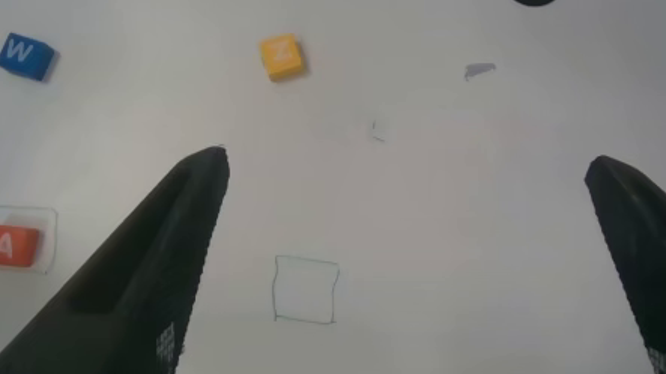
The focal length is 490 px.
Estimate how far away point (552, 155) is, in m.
0.409
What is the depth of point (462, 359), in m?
0.378
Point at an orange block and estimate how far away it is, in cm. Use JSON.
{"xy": [9, 244], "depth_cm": 36.3}
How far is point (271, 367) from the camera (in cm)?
37.1
